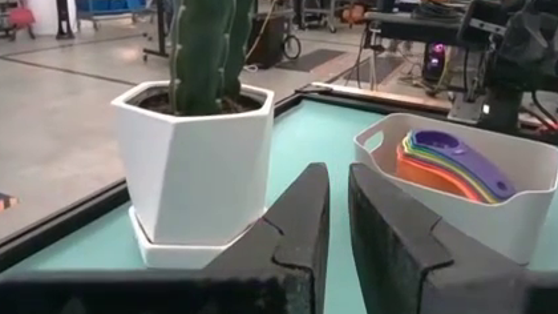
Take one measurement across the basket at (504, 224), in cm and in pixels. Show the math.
True size ≈ 19.1 cm
Edges: (355, 138), (548, 209)
Size in pixels = √((548 - 355)² + (209 - 138)²) = 206 px
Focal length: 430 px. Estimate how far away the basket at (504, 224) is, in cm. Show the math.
Depth = focal length × true size / size in pixels = 430 × 19.1 / 206 = 39.9 cm
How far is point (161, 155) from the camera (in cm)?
32.5
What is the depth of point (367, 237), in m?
0.084
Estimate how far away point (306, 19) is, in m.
5.672
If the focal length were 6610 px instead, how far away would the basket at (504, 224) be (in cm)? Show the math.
Depth = focal length × true size / size in pixels = 6610 × 19.1 / 206 = 612.9 cm
